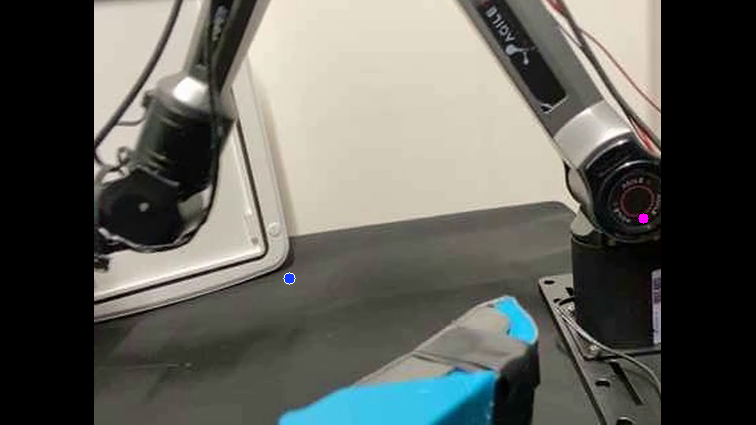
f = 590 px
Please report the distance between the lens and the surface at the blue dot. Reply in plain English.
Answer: The depth is 71.6 centimeters.
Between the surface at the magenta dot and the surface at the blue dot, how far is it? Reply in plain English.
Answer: I'd say 44.4 centimeters.
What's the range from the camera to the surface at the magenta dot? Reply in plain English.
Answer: Roughly 37.7 centimeters from the viewpoint.
